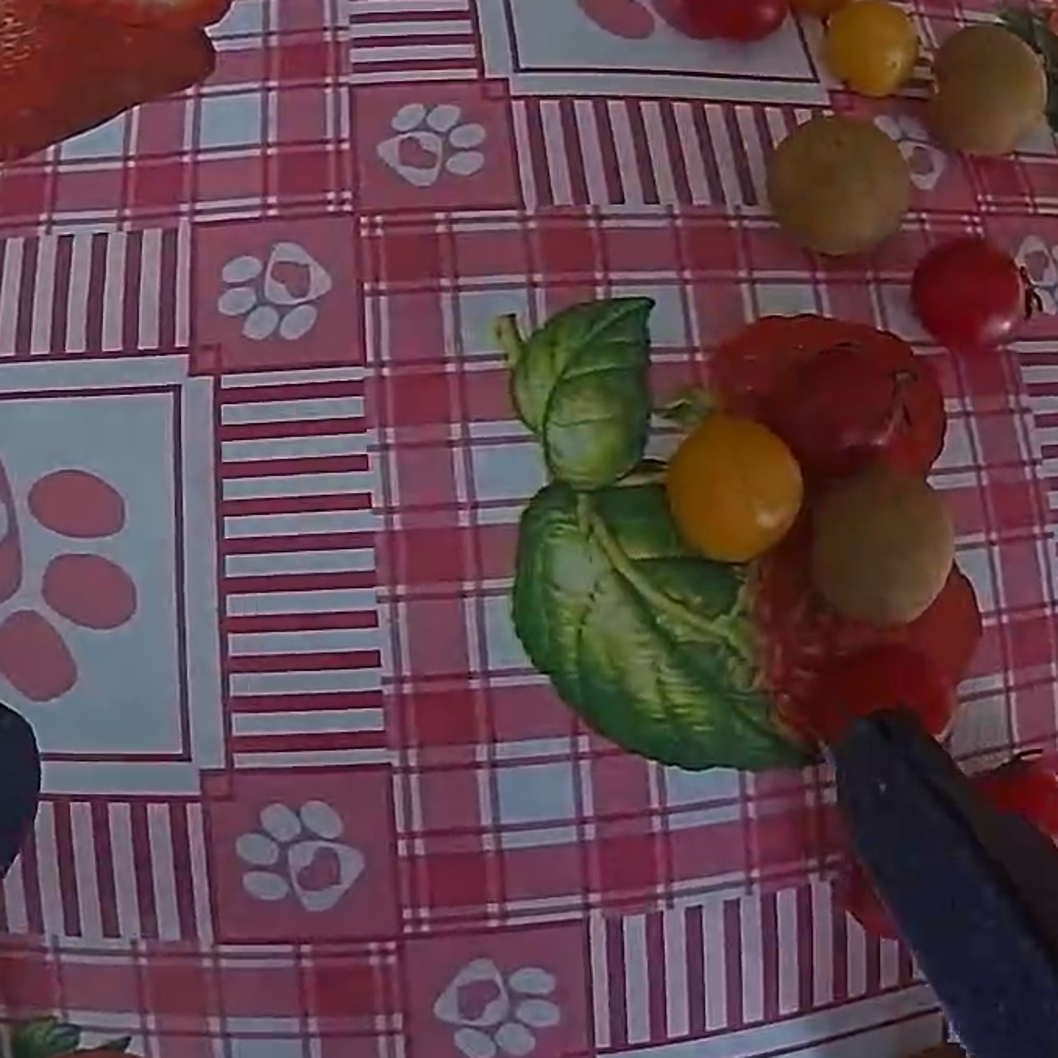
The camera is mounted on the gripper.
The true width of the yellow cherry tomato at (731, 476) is 2.1 cm.
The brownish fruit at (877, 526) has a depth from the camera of 13.8 cm.
